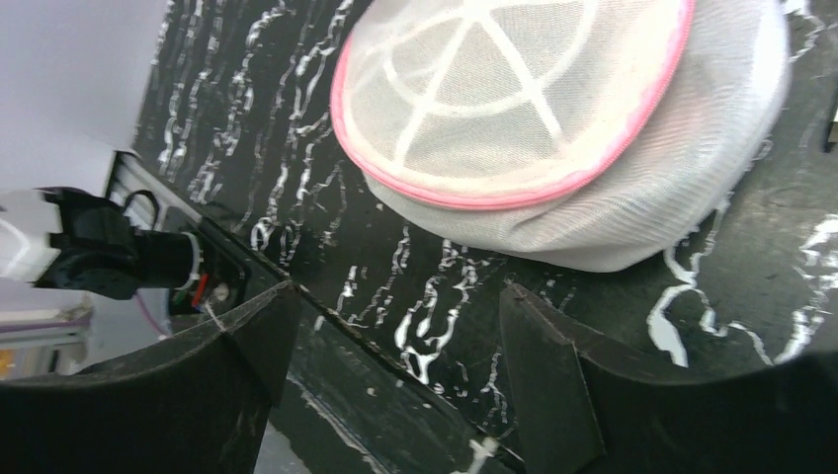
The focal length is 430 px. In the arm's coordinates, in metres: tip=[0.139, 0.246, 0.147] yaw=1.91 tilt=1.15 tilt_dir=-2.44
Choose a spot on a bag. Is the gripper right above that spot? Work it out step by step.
Bag: at (553, 123)
Spot straight below the gripper: (544, 296)
Gap right in the picture ~ 0.045 m
Gap up in the picture ~ 0.062 m
Picture right, in the arm's axes = (cos(yaw), sin(yaw)) = (cos(1.91), sin(1.91)) = (-0.333, 0.943)
Picture up, in the arm's axes = (-sin(yaw), cos(yaw)) = (-0.943, -0.333)
Move = gap right * picture right + gap up * picture up = 0.045 * (-0.333, 0.943) + 0.062 * (-0.943, -0.333) = (-0.073, 0.022) m
Target = tip + move = (0.139, 0.246) + (-0.073, 0.022) = (0.066, 0.268) m
Distance to move = sqrt((-0.073)**2 + 0.022**2) = 0.076 m
Lined up (within 0.02 m)? 0.076 >= 0.02, so no
